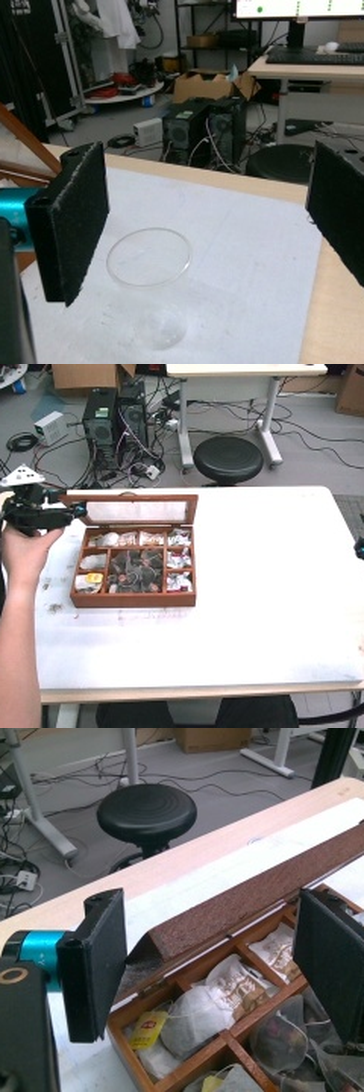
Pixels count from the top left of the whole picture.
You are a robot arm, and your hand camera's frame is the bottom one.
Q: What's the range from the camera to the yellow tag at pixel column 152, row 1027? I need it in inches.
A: 9.6 in.
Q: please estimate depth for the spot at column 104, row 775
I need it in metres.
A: 2.201 m.
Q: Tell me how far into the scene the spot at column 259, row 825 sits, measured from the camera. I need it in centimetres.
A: 55.4 cm.
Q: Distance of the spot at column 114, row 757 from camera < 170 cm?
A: No.
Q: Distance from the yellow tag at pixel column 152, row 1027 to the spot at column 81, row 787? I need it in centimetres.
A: 212.1 cm.
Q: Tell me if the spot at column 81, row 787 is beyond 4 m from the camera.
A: No.
